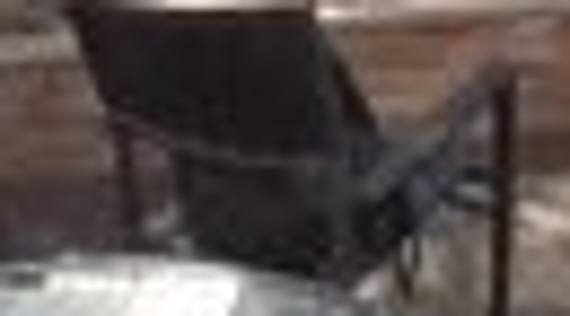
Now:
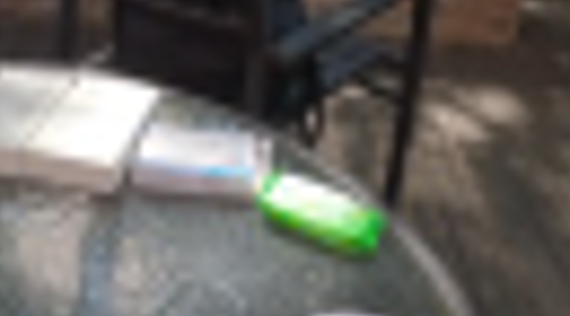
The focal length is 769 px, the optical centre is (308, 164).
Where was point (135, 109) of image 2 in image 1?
[216, 307]
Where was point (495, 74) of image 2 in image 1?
out of view
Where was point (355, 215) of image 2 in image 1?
out of view
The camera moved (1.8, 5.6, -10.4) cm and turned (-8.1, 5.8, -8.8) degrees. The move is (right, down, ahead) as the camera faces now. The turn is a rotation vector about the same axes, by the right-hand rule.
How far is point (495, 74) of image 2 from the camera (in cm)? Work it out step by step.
In image 1: out of view, so can't triangulate
Estimated depth: about 247.0 cm
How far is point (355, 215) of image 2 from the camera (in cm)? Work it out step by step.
In image 1: out of view, so can't triangulate
Estimated depth: about 56.9 cm
